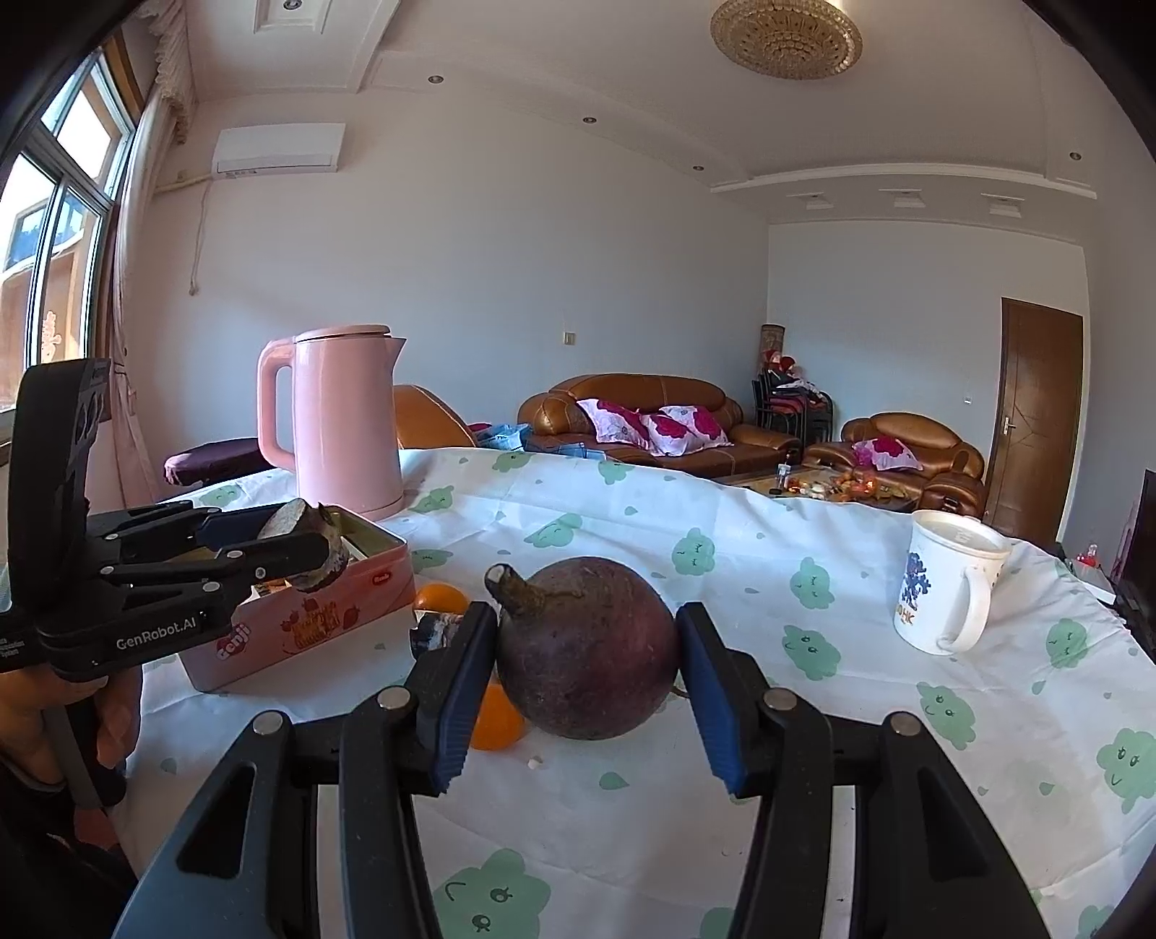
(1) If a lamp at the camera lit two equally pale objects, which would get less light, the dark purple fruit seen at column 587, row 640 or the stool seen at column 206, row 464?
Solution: the stool
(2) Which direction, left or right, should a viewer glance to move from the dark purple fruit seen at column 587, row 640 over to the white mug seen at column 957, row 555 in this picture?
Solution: right
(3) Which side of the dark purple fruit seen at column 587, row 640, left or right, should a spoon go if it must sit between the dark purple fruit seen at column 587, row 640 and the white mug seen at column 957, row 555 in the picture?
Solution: right
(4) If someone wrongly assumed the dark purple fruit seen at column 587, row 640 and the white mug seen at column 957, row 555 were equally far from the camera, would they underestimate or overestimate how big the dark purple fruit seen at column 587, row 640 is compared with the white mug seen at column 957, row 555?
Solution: overestimate
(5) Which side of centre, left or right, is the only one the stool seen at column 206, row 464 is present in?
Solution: left
